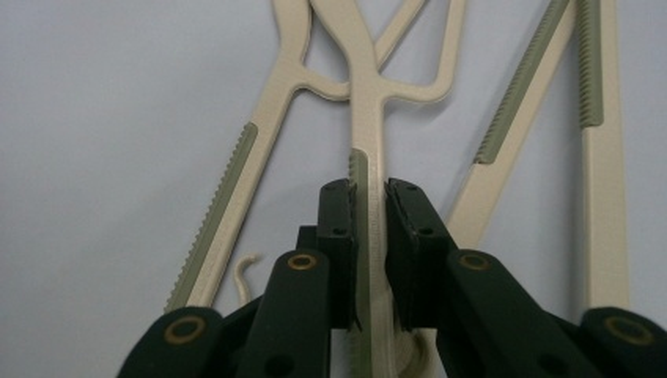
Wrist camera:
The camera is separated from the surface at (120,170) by 11.6 cm.
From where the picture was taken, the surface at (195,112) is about 12.4 cm away.
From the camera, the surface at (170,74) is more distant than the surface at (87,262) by 2.3 cm.
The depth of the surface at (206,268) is 10.4 cm.
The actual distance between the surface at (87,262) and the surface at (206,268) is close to 3.9 cm.
